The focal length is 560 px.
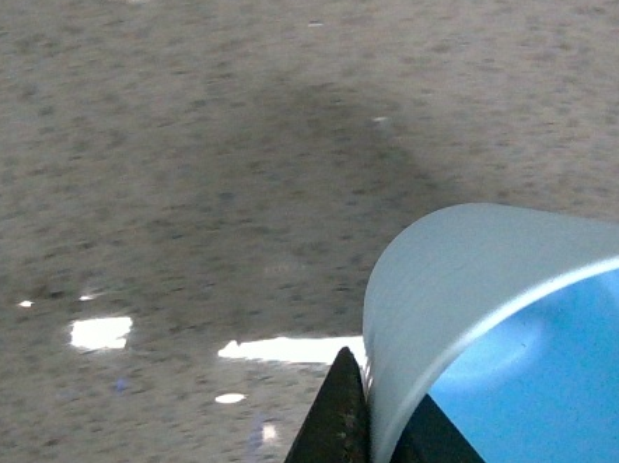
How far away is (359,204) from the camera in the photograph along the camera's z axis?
0.18m

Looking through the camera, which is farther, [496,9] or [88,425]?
[496,9]

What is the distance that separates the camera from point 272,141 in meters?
0.17

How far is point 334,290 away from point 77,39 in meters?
0.10

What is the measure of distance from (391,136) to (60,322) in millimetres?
116

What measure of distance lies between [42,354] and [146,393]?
32 millimetres

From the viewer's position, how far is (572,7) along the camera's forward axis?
0.20 m

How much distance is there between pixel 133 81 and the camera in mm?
163

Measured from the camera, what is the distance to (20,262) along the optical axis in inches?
6.19

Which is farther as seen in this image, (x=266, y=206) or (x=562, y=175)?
(x=562, y=175)

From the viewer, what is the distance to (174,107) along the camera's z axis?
0.17 meters

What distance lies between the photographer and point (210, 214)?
170 mm

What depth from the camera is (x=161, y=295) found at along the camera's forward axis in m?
0.17

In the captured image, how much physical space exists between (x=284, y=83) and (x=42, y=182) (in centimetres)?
7.6

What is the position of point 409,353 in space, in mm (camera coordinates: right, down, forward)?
(14, 17, 78)

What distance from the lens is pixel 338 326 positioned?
0.594 feet

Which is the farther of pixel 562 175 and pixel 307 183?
pixel 562 175

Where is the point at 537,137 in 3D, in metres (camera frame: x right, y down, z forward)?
(0.079, -0.032, 0.196)

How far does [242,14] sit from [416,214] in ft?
0.27

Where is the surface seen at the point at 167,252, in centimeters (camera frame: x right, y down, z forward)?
(-4.3, 0.6, 16.7)

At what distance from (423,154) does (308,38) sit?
2.04 inches
